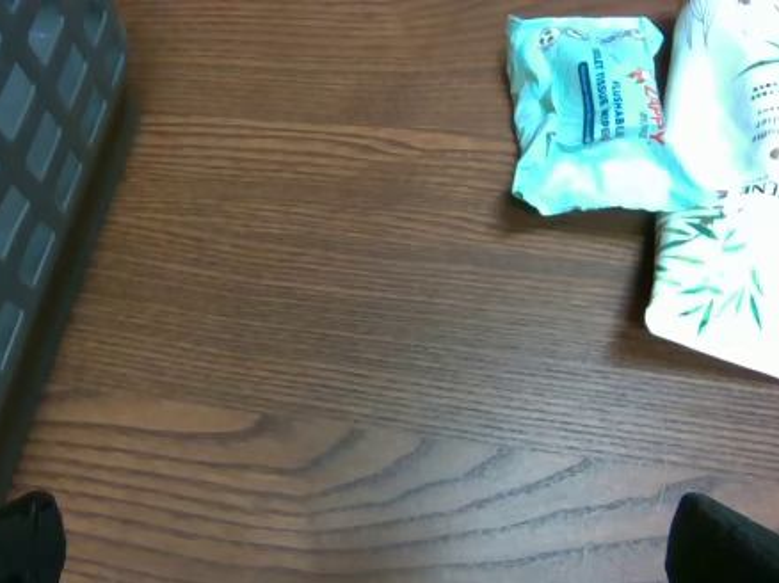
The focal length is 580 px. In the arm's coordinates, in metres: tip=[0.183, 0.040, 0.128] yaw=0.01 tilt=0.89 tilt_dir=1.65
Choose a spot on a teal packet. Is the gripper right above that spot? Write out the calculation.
Teal packet: at (596, 160)
Spot straight below the gripper: (382, 560)
Error right in the image ≈ 0.096 m
Error up in the image ≈ 0.159 m
Image right, in the arm's axes = (cos(yaw), sin(yaw)) = (cos(0.01), sin(0.01)) = (1.000, 0.010)
Image up, in the arm's axes = (-sin(yaw), cos(yaw)) = (-0.010, 1.000)
Move = error right · image right + error up · image up = 0.096 · (1.000, 0.010) + 0.159 · (-0.010, 1.000) = (0.094, 0.160) m
Target = tip + move = (0.183, 0.040) + (0.094, 0.160) = (0.277, 0.200) m
Length of the move = √(0.094² + 0.160²) = 0.186 m
Lined up (within 0.02 m)? 0.186 ≥ 0.02, so no
